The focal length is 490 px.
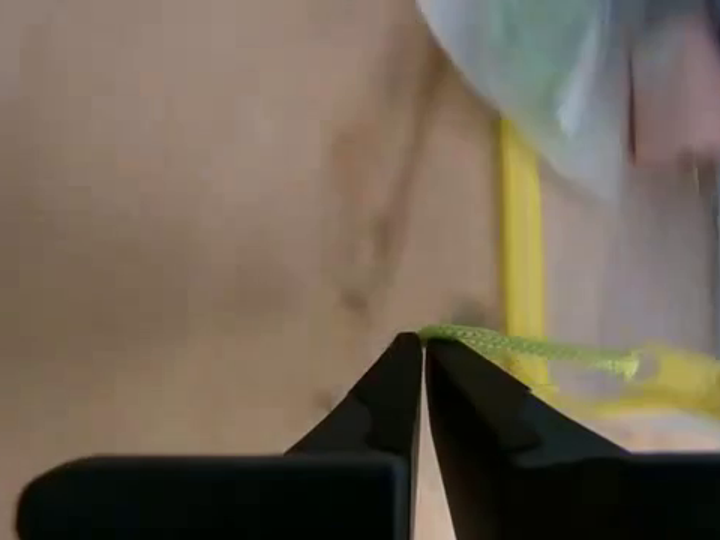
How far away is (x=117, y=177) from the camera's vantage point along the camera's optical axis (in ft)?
0.34

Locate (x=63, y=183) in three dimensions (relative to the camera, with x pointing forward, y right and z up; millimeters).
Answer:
(100, -60, 17)

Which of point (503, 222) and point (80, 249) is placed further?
point (503, 222)

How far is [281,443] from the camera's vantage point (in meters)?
0.12

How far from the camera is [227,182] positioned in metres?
0.11

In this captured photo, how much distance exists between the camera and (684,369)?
7.00 inches

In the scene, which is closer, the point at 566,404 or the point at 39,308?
the point at 39,308

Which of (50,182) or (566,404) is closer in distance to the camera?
(50,182)

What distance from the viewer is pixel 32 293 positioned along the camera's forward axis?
0.318 feet

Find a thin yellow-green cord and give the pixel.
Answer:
(531,348)

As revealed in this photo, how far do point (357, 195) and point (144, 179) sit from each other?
50mm

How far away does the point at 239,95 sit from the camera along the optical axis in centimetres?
11.5

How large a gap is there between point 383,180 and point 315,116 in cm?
2.4

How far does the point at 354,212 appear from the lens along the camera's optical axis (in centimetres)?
12.6

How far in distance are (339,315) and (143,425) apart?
50 millimetres

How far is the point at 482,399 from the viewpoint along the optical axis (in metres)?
0.07

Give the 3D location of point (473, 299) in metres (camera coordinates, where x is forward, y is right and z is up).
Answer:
(0.141, 0.034, -0.009)

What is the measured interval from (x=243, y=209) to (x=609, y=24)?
0.486 feet
